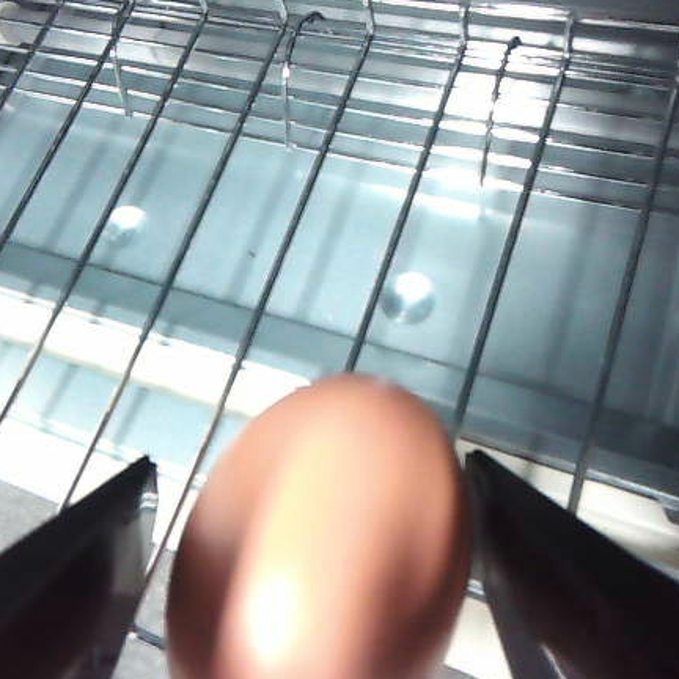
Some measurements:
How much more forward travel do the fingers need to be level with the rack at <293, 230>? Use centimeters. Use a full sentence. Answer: Ignoring sideways offset, the rack at <293, 230> is ahead of the fingertips along the tool axis by 10.9 centimeters.
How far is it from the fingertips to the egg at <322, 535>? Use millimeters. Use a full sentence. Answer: The egg at <322, 535> lies roughly 21 millimeters from the fingertips.
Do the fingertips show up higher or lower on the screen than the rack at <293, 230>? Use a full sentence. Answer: In the picture, the fingertips appear lower than the rack at <293, 230>.
